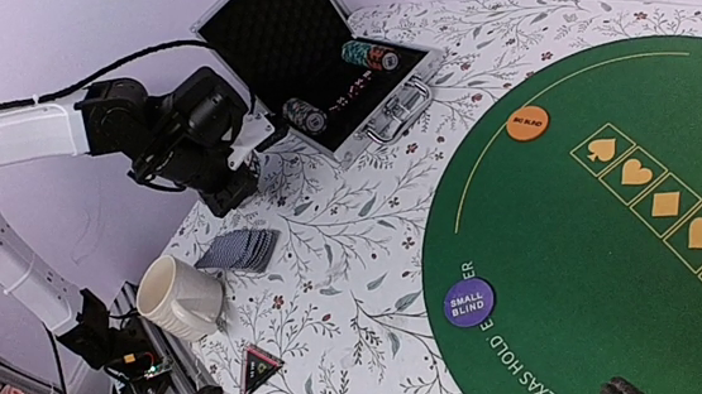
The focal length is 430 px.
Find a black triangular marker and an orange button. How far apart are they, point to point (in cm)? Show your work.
Black triangular marker: pixel (259, 365), depth: about 44.1 cm
Orange button: pixel (529, 121), depth: about 46.4 cm
Gap across the image: about 40.8 cm
Depth gap = 46.4 - 44.1 = 2.3 cm
Distance = sqrt(gap across the image^2 + depth gap^2) = sqrt(40.8^2 + 2.3^2) = 40.9 cm
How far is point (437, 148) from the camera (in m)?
0.512
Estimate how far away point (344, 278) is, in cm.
46.3
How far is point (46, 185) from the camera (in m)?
0.562
